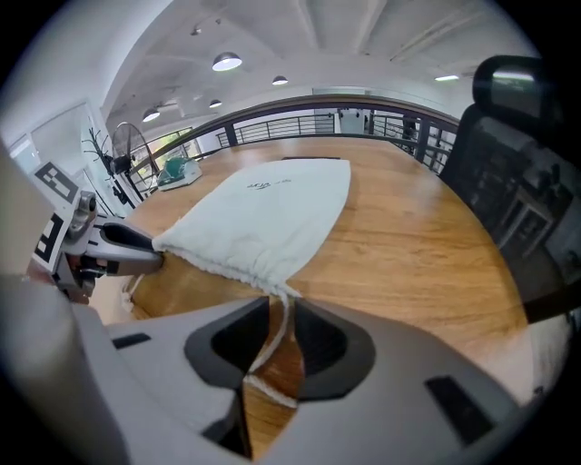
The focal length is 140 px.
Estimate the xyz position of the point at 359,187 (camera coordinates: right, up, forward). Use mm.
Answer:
(135, 79, 220)

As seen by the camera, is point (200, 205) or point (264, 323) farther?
point (200, 205)

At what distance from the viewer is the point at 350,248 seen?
136 mm

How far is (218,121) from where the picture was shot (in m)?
0.763

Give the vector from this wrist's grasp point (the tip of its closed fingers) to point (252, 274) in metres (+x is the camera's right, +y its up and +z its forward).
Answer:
(-0.021, 0.014, 0.014)

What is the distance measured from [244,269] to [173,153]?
7.796m

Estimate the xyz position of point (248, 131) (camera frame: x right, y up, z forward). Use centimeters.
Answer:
(-169.3, 488.1, 564.2)

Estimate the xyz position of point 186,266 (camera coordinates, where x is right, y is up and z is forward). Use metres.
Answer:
(-0.119, -0.043, 0.146)

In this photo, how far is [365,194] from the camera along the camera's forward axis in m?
0.202

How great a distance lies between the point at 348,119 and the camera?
5.122m

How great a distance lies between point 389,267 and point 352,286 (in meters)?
0.046

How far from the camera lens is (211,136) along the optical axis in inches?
228.13

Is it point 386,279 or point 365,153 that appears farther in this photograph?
point 365,153

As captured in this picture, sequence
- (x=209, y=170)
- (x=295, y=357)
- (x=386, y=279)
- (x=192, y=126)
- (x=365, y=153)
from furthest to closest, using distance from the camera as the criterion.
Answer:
(x=192, y=126) → (x=209, y=170) → (x=365, y=153) → (x=386, y=279) → (x=295, y=357)

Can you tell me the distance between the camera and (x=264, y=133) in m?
5.586

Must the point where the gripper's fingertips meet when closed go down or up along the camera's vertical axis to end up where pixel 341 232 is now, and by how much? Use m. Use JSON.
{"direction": "up", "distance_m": 0.053}

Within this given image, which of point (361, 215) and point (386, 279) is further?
point (361, 215)

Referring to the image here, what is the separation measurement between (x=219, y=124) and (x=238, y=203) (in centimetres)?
101.9

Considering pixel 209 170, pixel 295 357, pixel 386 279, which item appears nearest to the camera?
pixel 295 357

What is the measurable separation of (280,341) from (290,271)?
0.213ft

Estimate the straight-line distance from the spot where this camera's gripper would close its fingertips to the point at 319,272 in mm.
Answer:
47

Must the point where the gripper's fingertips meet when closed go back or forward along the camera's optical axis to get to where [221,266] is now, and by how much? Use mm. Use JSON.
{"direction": "forward", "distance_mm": 21}

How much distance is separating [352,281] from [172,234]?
0.222 metres

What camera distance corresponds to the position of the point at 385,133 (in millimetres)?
3187

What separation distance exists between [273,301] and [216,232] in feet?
0.327

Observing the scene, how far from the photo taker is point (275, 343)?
9.8 centimetres

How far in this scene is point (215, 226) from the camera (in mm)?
159
